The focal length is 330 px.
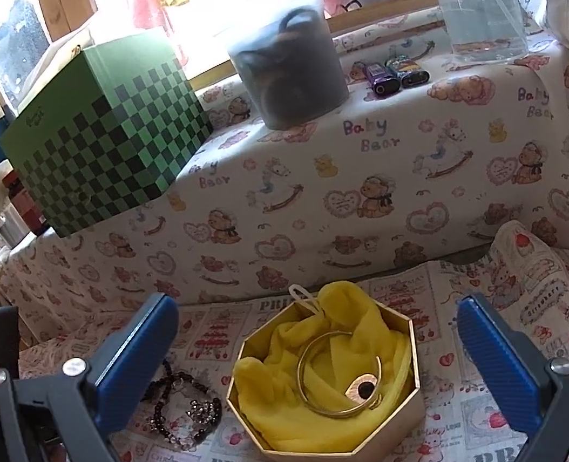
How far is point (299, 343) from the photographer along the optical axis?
0.751 feet

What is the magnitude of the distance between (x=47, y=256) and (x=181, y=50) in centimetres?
49.9

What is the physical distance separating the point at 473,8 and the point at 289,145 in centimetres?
18.7

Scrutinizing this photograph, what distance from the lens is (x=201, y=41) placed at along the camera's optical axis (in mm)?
625

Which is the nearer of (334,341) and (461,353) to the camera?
(461,353)

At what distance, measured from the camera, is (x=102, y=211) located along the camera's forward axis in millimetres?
269

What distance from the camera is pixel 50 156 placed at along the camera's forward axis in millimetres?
238

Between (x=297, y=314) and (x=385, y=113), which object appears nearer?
(x=385, y=113)

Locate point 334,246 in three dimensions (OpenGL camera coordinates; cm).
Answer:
(4.3, -1.3, -27.9)

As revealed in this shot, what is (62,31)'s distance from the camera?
0.341m

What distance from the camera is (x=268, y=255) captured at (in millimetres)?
295

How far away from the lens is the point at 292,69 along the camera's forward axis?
0.217 meters

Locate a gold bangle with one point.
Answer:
[315, 397]

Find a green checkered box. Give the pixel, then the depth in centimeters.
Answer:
(105, 148), 22.6 centimeters

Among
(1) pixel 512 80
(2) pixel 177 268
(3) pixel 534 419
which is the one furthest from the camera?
(2) pixel 177 268

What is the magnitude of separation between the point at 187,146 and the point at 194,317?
0.595ft

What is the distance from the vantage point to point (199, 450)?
20.6cm

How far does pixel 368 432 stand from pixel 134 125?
255mm

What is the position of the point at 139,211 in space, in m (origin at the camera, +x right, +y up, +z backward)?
(-0.138, 0.016, -0.291)
